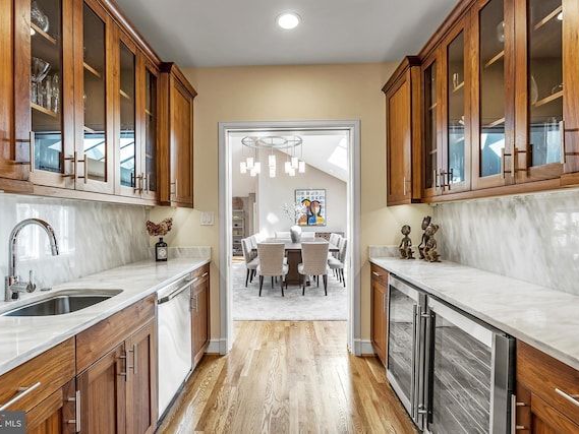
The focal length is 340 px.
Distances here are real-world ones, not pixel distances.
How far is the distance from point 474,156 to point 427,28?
1.32 metres

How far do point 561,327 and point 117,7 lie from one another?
2562 mm

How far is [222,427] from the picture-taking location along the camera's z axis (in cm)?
209

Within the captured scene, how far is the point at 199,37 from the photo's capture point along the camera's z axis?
105 inches

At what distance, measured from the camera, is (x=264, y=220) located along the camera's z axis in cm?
1089

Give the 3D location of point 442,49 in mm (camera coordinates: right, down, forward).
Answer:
(1018, -1123, 2317)

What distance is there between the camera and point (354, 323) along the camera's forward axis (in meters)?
3.20

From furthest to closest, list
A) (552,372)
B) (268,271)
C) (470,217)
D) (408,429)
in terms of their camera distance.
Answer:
(268,271), (470,217), (408,429), (552,372)

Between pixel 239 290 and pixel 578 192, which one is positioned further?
pixel 239 290

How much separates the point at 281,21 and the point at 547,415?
259 centimetres

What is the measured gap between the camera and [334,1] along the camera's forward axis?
2270 mm

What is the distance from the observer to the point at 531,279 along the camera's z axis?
191 cm

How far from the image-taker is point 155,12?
2357 mm

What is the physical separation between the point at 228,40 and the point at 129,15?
0.72m

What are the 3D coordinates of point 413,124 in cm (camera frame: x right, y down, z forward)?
(96, -72, 269)

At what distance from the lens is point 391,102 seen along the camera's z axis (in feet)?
10.1

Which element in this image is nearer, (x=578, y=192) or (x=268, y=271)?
(x=578, y=192)

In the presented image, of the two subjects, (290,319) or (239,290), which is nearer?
(290,319)

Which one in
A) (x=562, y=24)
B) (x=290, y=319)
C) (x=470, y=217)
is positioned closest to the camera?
(x=562, y=24)

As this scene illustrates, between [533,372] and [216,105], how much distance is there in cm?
299

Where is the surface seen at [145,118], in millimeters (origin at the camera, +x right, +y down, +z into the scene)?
(-1016, -693, 2377)

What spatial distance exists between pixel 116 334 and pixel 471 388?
154 cm

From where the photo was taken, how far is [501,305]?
4.77 ft
